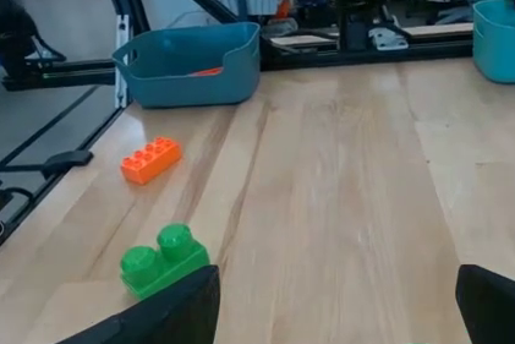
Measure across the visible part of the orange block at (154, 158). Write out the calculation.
True span ≈ 6.7 cm
Edges: (125, 177), (178, 144)
Span in pixels = √((178 − 125)² + (177 − 144)²) = 62 px
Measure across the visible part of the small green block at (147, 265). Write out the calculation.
True span ≈ 5.9 cm
Edges: (122, 280), (195, 240)
Span in pixels = √((195 − 122)² + (280 − 240)²) = 83 px
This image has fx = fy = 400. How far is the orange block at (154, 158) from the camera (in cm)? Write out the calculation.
Depth = focal length × true span ÷ span in pixels = 400 × 6.7 ÷ 62 = 43.2 cm
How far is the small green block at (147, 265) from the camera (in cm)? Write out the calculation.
Depth = focal length × true span ÷ span in pixels = 400 × 5.9 ÷ 83 = 28.4 cm
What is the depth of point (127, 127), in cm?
53.6
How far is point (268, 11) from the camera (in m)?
2.604
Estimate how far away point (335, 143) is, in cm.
45.0
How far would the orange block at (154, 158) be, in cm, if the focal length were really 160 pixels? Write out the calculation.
Depth = focal length × true span ÷ span in pixels = 160 × 6.7 ÷ 62 = 17.3 cm
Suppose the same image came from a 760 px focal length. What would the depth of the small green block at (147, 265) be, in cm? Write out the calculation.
Depth = focal length × true span ÷ span in pixels = 760 × 5.9 ÷ 83 = 54.0 cm
